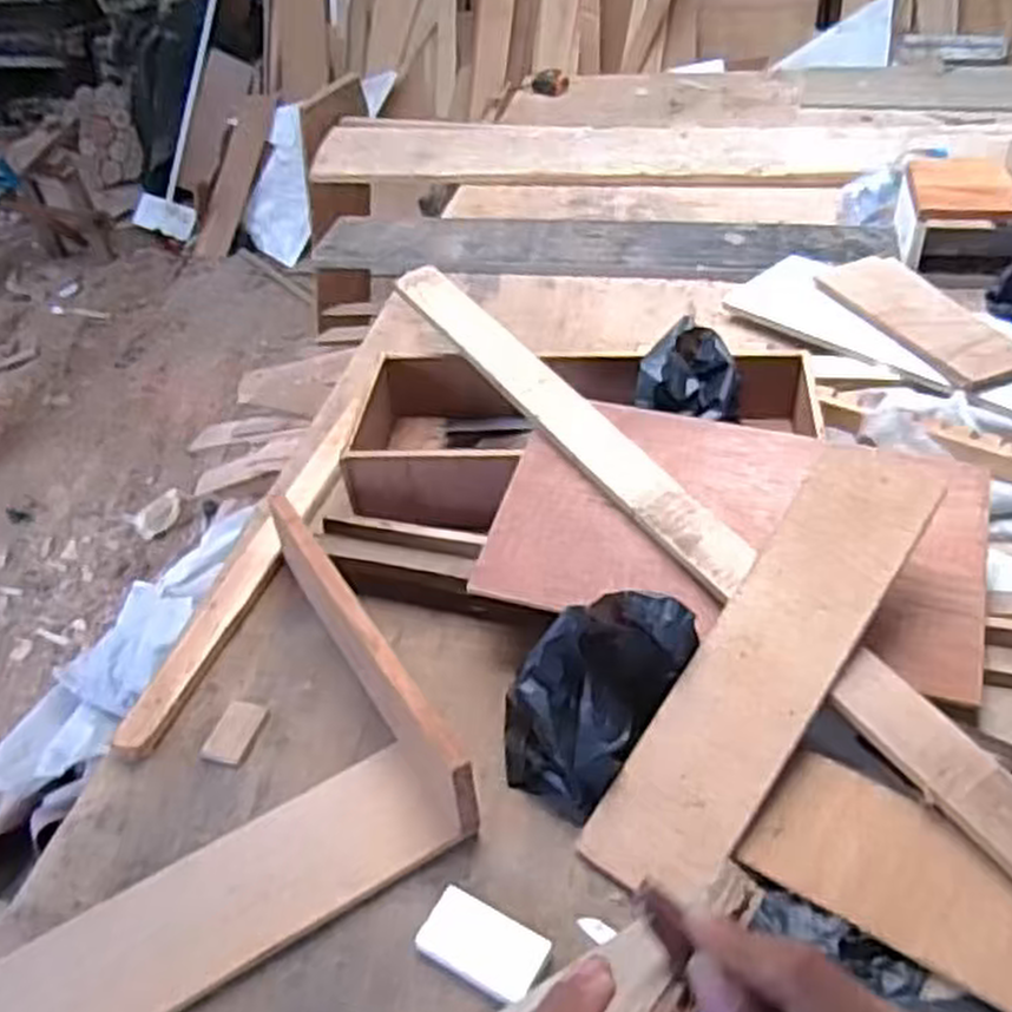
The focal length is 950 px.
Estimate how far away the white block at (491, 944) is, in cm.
77.6
